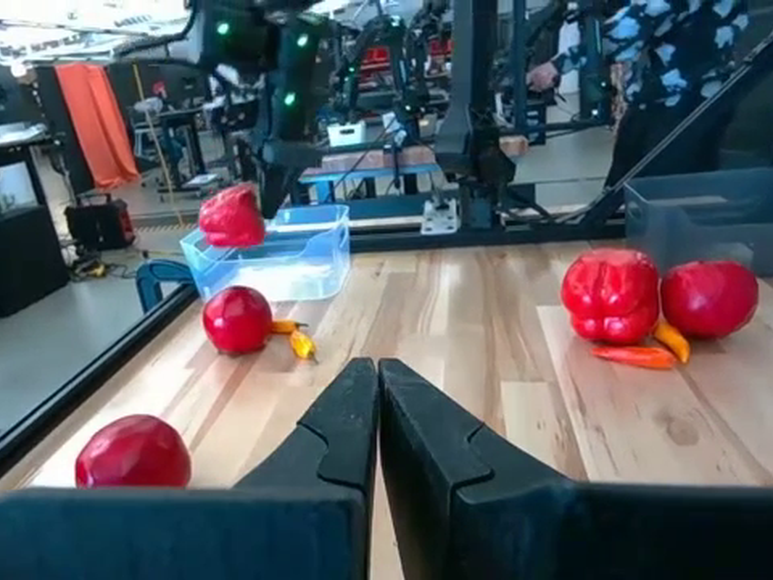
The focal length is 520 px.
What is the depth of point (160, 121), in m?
4.95
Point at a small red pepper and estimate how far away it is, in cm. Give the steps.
Location: (229, 223)
Endpoints: (198, 226), (258, 212)
Size in the image = sqrt((258 - 198)^2 + (226 - 212)^2) = 62 px
Physical size: about 7.4 cm
Distance = focal length * physical size / size in the image = 520 * 7.4 / 62 = 62.1 cm
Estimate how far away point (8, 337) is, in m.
2.93
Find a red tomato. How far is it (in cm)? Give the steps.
Location: (132, 456)
Endpoints: (80, 451), (186, 449)
Size in the image = sqrt((186 - 80)^2 + (451 - 449)^2) = 106 px
Physical size: about 6.2 cm
Distance = focal length * physical size / size in the image = 520 * 6.2 / 106 = 30.4 cm
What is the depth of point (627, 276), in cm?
41.1
